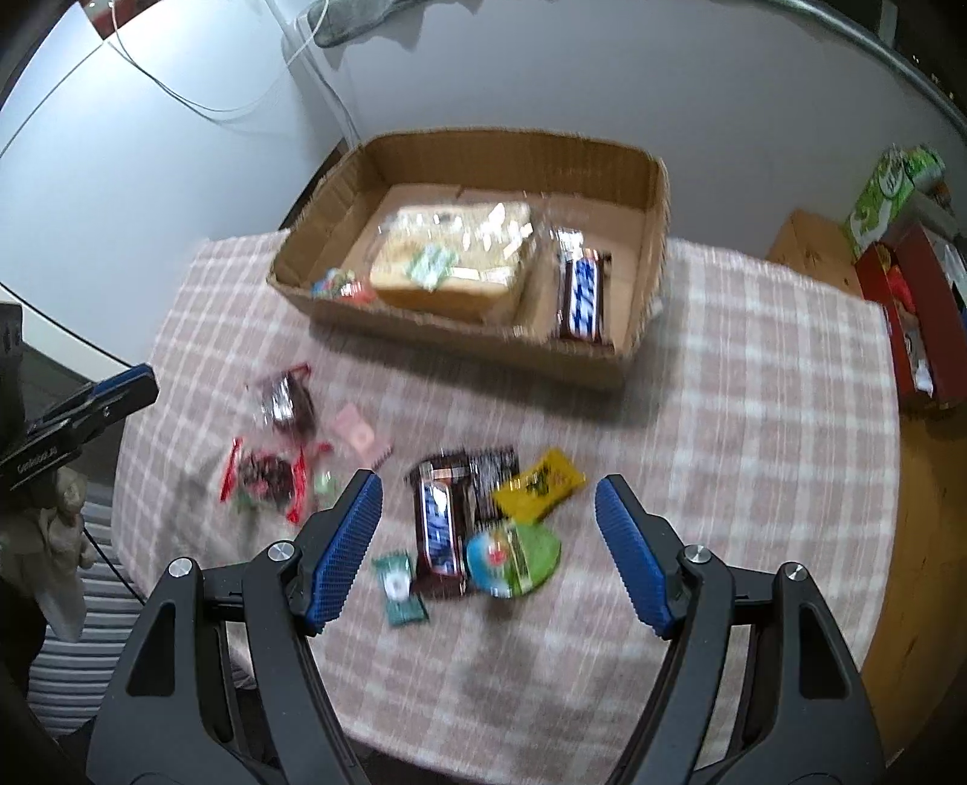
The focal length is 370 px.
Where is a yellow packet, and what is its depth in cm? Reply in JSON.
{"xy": [529, 494], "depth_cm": 19.9}
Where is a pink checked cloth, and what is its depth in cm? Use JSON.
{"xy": [753, 426], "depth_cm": 19.0}
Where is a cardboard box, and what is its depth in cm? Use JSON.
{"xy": [609, 189], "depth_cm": 25.0}
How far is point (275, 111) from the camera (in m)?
0.462
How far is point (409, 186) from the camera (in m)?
0.317
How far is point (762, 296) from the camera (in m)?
0.217
